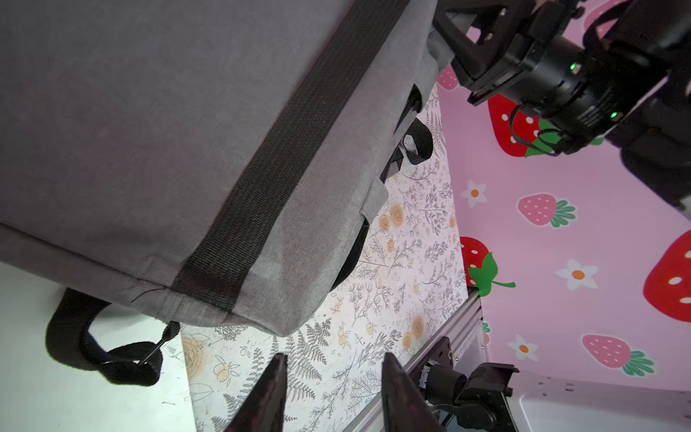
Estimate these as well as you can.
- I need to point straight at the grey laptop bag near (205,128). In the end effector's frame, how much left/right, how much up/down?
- left 8.1 cm, up 7.0 cm
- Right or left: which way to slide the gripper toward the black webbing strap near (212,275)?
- left
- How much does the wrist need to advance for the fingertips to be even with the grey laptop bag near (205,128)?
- 9.4 cm
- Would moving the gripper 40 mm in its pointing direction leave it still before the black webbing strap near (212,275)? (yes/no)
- yes
